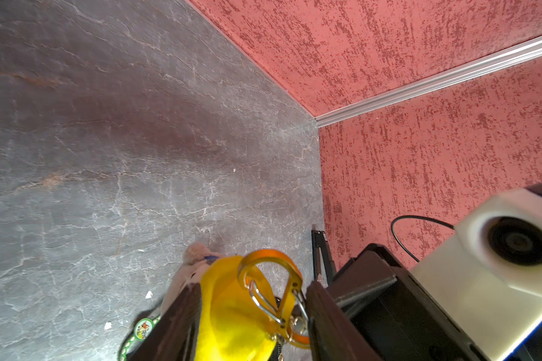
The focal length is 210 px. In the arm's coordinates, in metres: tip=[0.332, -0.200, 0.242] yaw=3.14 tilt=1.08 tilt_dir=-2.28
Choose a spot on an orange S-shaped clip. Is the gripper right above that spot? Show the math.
Orange S-shaped clip: pixel (291, 333)
Spot straight below the gripper: (96, 258)
Gap right in the picture ~ 0.027 m
Gap up in the picture ~ -0.022 m
Picture right, in the arm's axes = (cos(yaw), sin(yaw)) = (cos(3.14), sin(3.14)) = (-1.000, 0.002)
Picture up, in the arm's axes = (-sin(yaw), cos(yaw)) = (-0.002, -1.000)
Move = gap right * picture right + gap up * picture up = 0.027 * (-1.000, 0.002) + (-0.022) * (-0.002, -1.000) = (-0.027, 0.022) m
Target = tip + move = (0.332, -0.200) + (-0.027, 0.022) = (0.305, -0.178) m
Distance to move = sqrt((-0.027)**2 + 0.022**2) = 0.035 m
Lined up (within 0.02 m)? 0.035 >= 0.02, so no
